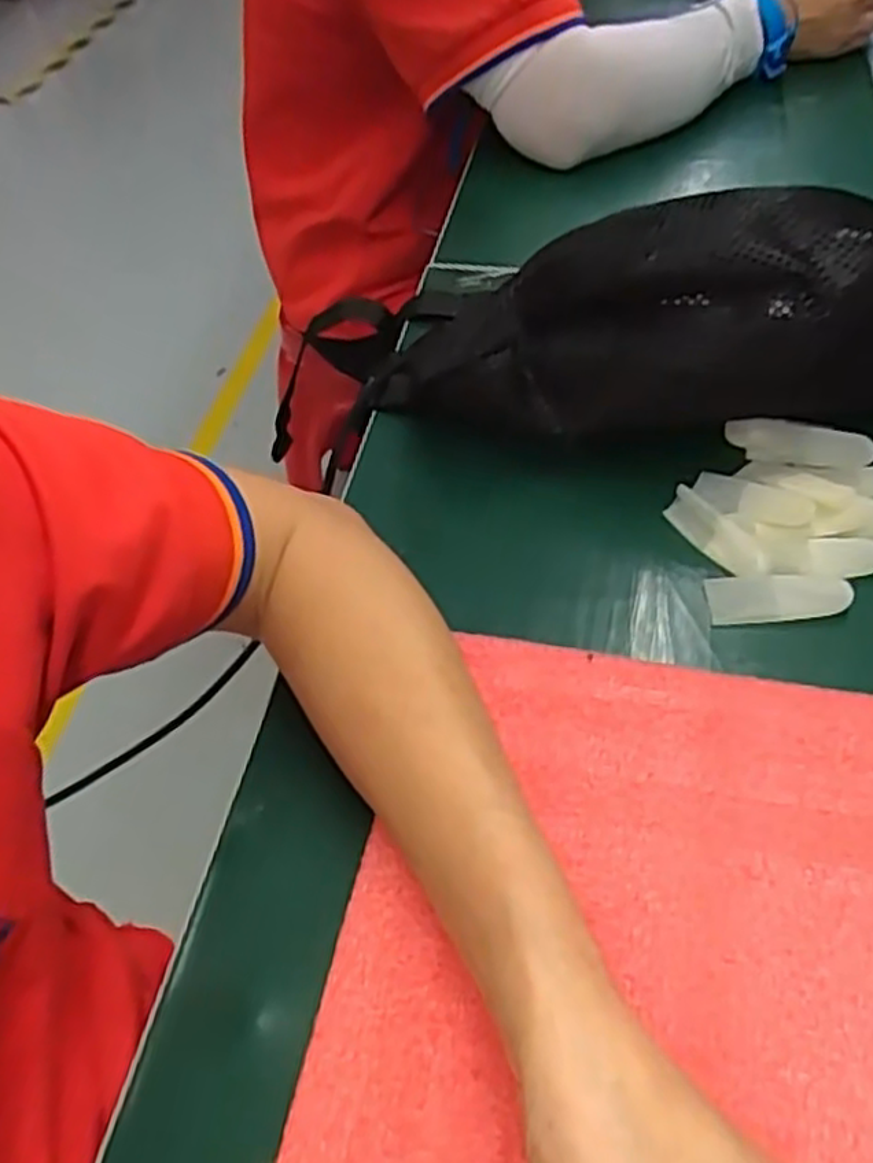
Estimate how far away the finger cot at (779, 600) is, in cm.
37.6
